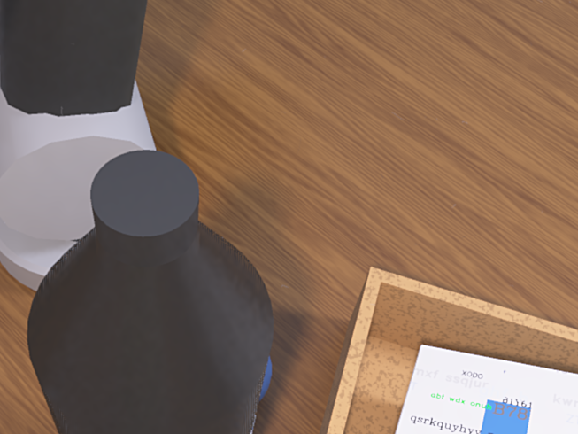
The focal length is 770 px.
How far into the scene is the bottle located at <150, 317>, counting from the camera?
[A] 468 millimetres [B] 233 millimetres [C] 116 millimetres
[B] 233 millimetres
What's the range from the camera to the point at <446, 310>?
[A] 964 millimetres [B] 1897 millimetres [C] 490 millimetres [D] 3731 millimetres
[C] 490 millimetres
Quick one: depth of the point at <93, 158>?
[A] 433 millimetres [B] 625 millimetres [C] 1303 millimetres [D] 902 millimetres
[A] 433 millimetres
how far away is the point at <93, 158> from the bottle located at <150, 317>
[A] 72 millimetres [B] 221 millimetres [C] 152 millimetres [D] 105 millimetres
[B] 221 millimetres
